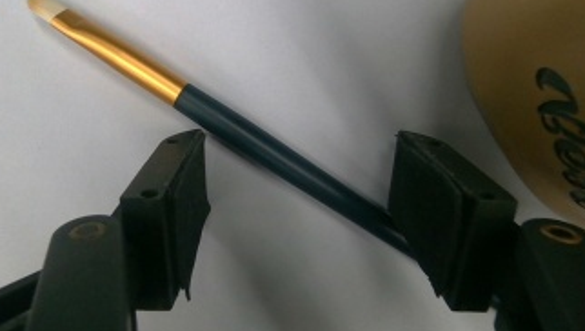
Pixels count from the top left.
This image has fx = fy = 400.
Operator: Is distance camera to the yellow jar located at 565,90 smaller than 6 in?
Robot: yes
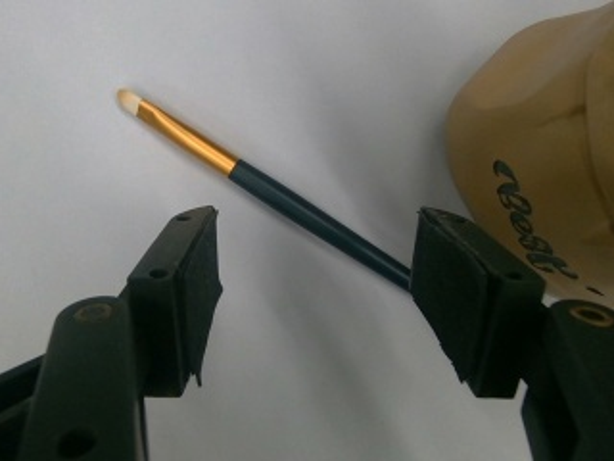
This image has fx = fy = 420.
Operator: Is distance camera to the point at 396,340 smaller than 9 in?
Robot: yes
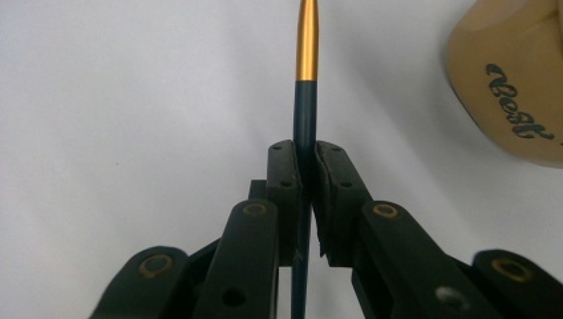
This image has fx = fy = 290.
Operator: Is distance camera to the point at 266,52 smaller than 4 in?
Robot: no
